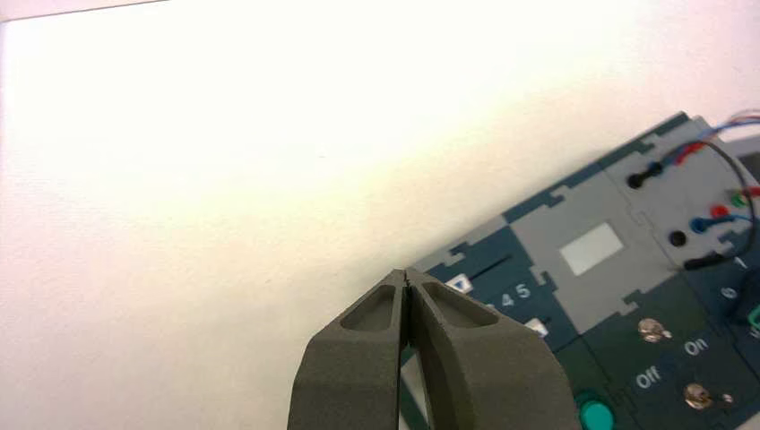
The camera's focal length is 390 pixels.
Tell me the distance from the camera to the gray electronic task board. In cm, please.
30.8
